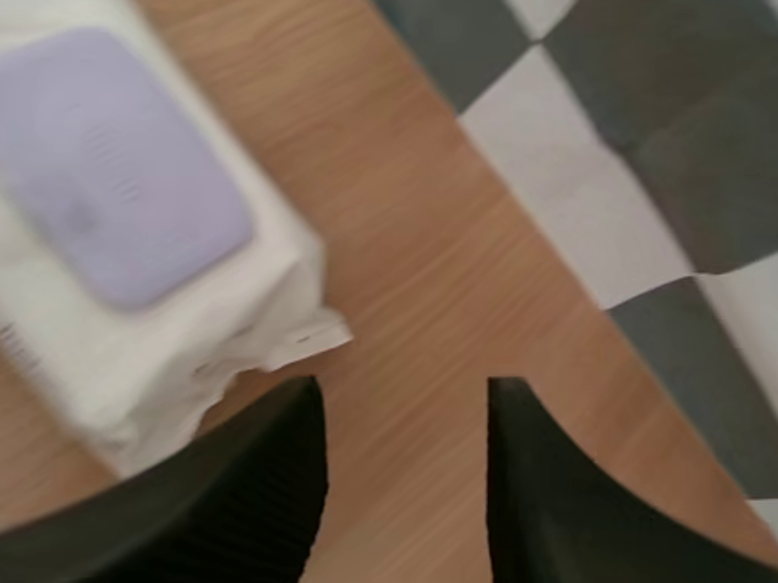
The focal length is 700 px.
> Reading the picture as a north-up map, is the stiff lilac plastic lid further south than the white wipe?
no
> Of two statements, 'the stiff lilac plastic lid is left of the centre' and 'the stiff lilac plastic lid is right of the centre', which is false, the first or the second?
the second
